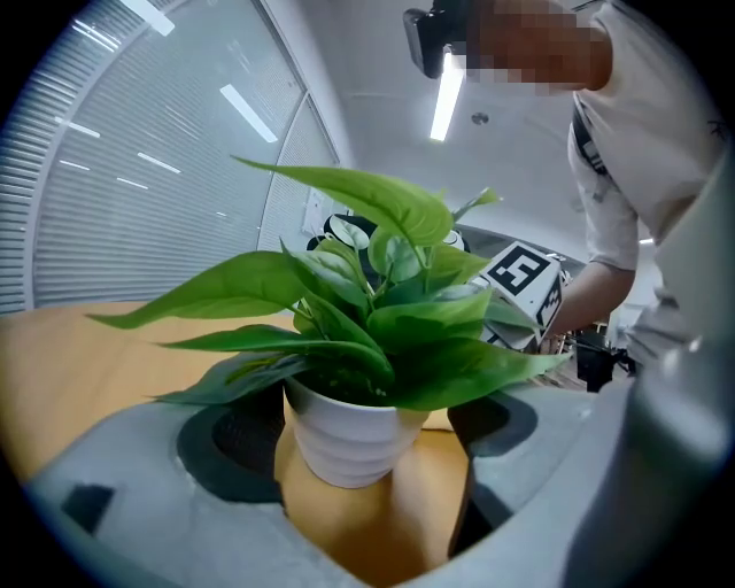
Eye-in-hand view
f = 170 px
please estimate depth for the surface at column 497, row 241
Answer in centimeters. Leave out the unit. 279.2
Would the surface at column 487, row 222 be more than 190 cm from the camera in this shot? yes
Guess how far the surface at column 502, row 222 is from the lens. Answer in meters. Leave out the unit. 2.645
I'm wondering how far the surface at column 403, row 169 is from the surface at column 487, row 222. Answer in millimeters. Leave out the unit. 1853
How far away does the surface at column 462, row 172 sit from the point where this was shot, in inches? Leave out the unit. 102.8
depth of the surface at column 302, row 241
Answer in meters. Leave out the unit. 1.563
